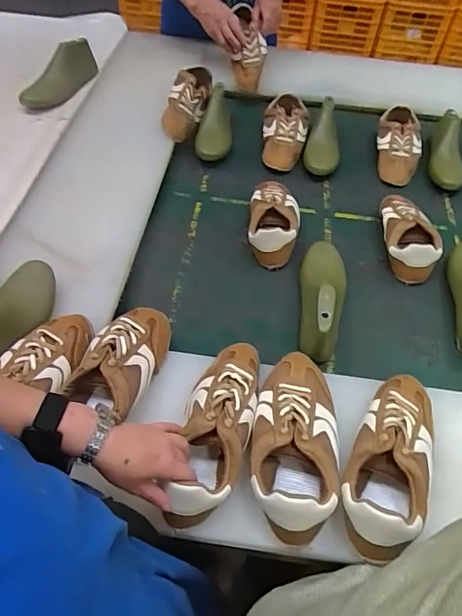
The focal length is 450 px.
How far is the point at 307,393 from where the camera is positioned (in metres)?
0.612

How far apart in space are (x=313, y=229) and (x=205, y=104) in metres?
0.413

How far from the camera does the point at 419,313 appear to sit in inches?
32.66

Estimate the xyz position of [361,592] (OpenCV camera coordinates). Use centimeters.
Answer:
(12.7, 27.7, 44.3)

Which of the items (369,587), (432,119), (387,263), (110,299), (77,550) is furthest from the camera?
(432,119)

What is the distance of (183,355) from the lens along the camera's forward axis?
678 mm

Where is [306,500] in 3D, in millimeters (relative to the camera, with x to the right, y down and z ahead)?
(81, 205, 485)

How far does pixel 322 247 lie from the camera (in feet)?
2.785

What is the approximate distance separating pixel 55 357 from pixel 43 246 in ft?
0.865

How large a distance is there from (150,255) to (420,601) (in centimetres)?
66.3

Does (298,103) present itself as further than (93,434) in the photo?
Yes

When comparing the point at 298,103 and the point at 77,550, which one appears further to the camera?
the point at 298,103

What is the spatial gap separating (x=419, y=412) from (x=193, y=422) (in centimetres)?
29.9

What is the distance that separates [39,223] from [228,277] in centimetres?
35.6

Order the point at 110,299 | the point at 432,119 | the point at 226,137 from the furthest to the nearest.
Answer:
1. the point at 432,119
2. the point at 226,137
3. the point at 110,299

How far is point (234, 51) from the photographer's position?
1.143m

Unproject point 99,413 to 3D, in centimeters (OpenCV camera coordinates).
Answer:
(-13.6, 10.9, 47.0)

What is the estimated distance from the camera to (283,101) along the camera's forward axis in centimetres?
107.8

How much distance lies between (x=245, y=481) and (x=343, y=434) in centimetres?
15.3

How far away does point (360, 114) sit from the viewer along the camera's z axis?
118.2 centimetres

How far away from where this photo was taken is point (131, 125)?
40.12 inches

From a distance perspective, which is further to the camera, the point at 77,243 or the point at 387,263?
the point at 387,263

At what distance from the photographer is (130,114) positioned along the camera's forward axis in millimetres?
1032
